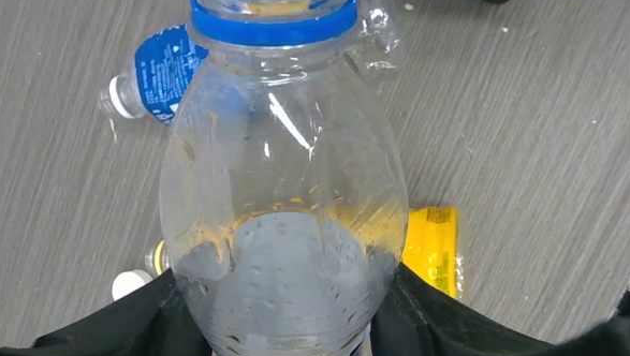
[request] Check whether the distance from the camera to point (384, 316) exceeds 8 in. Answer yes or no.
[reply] No
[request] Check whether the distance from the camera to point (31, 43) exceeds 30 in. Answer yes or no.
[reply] No
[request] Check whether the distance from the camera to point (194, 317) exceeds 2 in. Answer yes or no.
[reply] Yes
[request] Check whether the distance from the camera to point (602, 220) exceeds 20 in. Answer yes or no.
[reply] No
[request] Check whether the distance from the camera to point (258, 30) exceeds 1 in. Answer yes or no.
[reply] Yes
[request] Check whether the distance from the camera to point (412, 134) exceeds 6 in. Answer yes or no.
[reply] Yes
